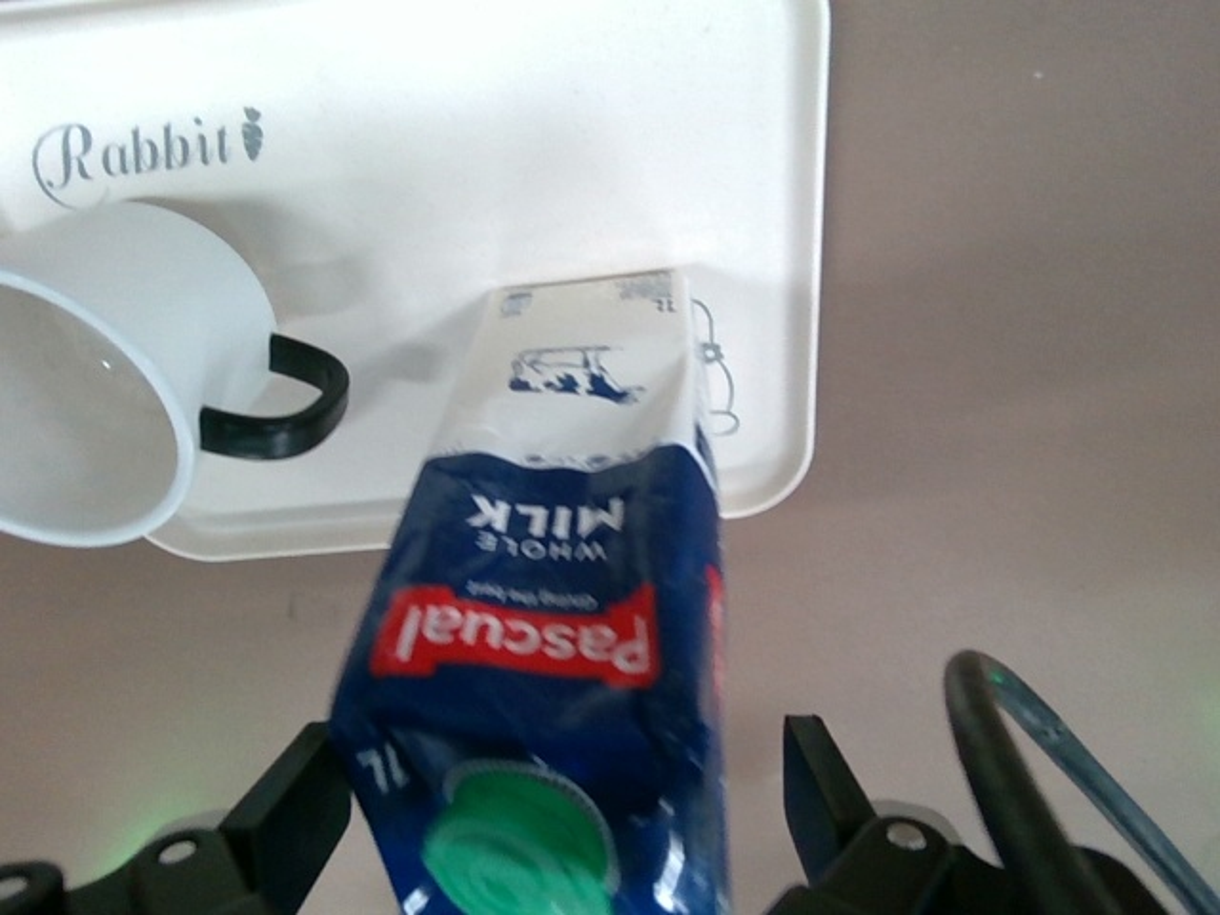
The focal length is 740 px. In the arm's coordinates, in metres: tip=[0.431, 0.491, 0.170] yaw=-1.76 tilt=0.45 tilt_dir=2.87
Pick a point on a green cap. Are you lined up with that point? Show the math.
Green cap: pixel (519, 843)
Where the gripper would land: (598, 390)
Offset right in the picture ≈ -0.004 m
Offset up in the picture ≈ 0.021 m (as if seen from straight overhead; perspective puts the point's pixel below the landing spot)
Picture right, in the arm's axes = (cos(yaw), sin(yaw)) = (cos(-1.76), sin(-1.76)) = (-0.188, -0.982)
Picture up, in the arm's axes = (-sin(yaw), cos(yaw)) = (0.982, -0.188)
Move = offset right * picture right + offset up * picture up = -0.004 * (-0.188, -0.982) + 0.021 * (0.982, -0.188) = (0.021, 0.000) m
Goal = tip + move = (0.431, 0.491) + (0.021, 0.000) = (0.452, 0.491) m
Distance to move = sqrt(0.021^2 + 0.000^2) = 0.021 m
Lined up (within 0.02 m)? 0.021 >= 0.02, so no
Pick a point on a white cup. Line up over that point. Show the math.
White cup: pixel (142, 342)
Where the gripper would land: (598, 390)
Offset right in the picture ≈ -0.121 m
Offset up in the picture ≈ 0.059 m
Picture right, in the arm's axes = (cos(yaw), sin(yaw)) = (cos(-1.76), sin(-1.76)) = (-0.188, -0.982)
Picture up, in the arm's axes = (-sin(yaw), cos(yaw)) = (0.982, -0.188)
Move = offset right * picture right + offset up * picture up = -0.121 * (-0.188, -0.982) + 0.059 * (0.982, -0.188) = (0.081, 0.108) m
Goal = tip + move = (0.431, 0.491) + (0.081, 0.108) = (0.512, 0.599) m
Distance to move = sqrt(0.081^2 + 0.108^2) = 0.135 m
Lined up to begin with (within 0.02 m)? 0.135 >= 0.02, so no
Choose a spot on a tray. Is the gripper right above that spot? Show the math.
Tray: pixel (412, 162)
Where the gripper would land: (598, 390)
Offset right in the picture ≈ -0.062 m
Offset up in the picture ≈ 0.090 m
Picture right, in the arm's axes = (cos(yaw), sin(yaw)) = (cos(-1.76), sin(-1.76)) = (-0.188, -0.982)
Picture up, in the arm's axes = (-sin(yaw), cos(yaw)) = (0.982, -0.188)
Move = offset right * picture right + offset up * picture up = -0.062 * (-0.188, -0.982) + 0.090 * (0.982, -0.188) = (0.100, 0.044) m
Goal = tip + move = (0.431, 0.491) + (0.100, 0.044) = (0.531, 0.535) m
Distance to move = sqrt(0.100^2 + 0.044^2) = 0.109 m
Lined up (within 0.02 m)? 0.109 >= 0.02, so no
